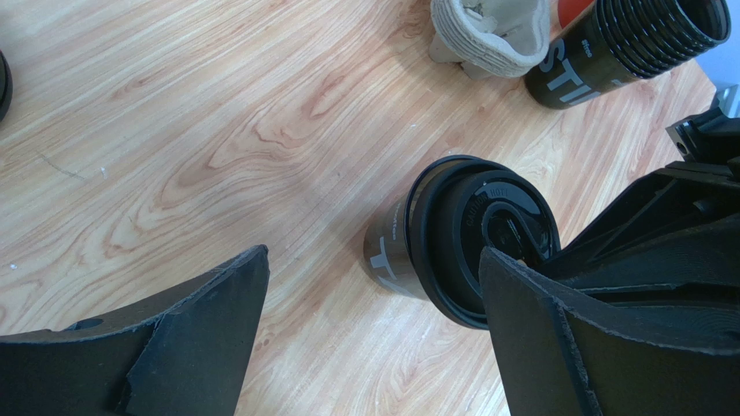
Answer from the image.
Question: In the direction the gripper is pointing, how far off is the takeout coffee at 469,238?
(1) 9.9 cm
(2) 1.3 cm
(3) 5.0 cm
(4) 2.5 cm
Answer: (4) 2.5 cm

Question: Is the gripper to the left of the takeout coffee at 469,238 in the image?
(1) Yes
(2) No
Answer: (1) Yes

